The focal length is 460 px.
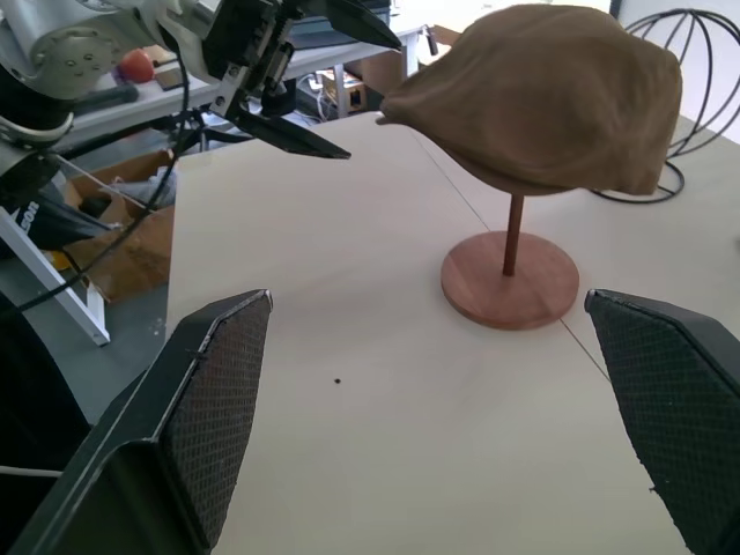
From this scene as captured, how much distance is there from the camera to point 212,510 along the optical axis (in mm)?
68

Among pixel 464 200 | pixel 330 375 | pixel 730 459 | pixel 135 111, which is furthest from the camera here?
pixel 135 111

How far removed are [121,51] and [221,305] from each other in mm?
330

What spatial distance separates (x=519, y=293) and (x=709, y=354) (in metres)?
0.42

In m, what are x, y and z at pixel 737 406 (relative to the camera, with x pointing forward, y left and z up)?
(0.061, -0.051, -0.018)

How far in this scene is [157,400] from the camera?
2.41 inches

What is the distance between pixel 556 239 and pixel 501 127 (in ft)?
0.88

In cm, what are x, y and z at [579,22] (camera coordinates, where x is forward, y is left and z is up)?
(30.3, -14.5, 17.1)

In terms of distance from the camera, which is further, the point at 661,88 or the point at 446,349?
the point at 446,349

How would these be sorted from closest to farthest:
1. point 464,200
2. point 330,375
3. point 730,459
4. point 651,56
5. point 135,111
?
point 730,459
point 651,56
point 330,375
point 464,200
point 135,111

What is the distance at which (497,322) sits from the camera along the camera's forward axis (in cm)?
44.7

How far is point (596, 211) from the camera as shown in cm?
57.1

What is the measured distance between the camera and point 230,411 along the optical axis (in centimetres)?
7.7

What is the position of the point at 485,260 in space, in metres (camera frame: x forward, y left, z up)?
(0.512, -0.136, 0.018)

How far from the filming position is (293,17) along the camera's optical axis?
296 millimetres

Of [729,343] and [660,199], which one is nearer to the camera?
[729,343]

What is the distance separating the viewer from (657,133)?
31.0cm

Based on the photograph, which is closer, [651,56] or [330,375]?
[651,56]

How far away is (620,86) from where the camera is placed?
0.30 m

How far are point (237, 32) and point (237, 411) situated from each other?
0.29 meters

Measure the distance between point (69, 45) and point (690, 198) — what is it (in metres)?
0.67

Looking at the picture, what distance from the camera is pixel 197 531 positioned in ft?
0.21

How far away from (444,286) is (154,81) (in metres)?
1.00
